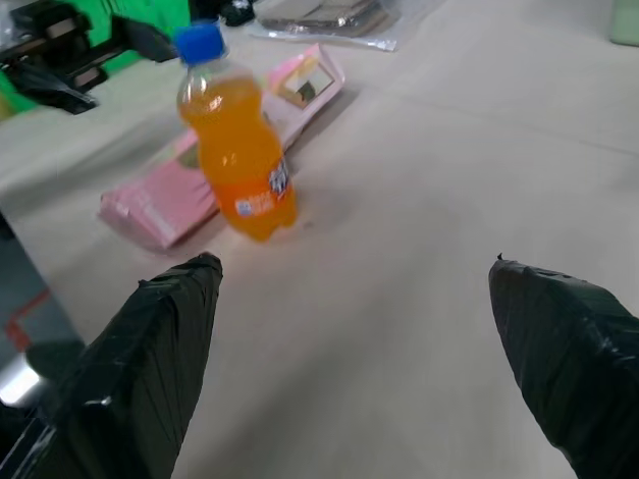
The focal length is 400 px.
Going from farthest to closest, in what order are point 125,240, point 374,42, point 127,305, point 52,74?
1. point 374,42
2. point 125,240
3. point 52,74
4. point 127,305

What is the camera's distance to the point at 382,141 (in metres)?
0.38

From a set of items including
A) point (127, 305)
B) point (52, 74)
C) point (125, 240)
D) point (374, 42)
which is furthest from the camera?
point (374, 42)

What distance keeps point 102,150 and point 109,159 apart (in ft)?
0.11

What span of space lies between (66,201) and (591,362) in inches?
18.99

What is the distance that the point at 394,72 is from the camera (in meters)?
0.47

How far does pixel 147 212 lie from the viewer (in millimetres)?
309

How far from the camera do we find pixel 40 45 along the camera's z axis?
284 millimetres

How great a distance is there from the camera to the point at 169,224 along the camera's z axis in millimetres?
317

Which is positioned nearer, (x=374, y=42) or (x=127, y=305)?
(x=127, y=305)

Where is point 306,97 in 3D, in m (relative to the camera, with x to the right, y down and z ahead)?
(-0.013, -0.142, 0.402)

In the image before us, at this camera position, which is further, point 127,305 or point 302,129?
point 302,129

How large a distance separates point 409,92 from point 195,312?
1.341 ft

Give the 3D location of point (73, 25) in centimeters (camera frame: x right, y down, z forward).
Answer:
(-18.5, -16.1, 29.7)

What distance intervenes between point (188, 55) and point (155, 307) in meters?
0.21

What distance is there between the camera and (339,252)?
0.30 m

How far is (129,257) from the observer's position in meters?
0.34

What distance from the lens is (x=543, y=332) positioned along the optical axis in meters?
0.08

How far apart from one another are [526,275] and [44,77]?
31.8 cm

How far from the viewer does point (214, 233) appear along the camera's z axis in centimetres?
33.9

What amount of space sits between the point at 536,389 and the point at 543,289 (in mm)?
20

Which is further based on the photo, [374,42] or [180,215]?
[374,42]

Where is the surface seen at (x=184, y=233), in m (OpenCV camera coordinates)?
(-0.109, -0.004, 0.326)
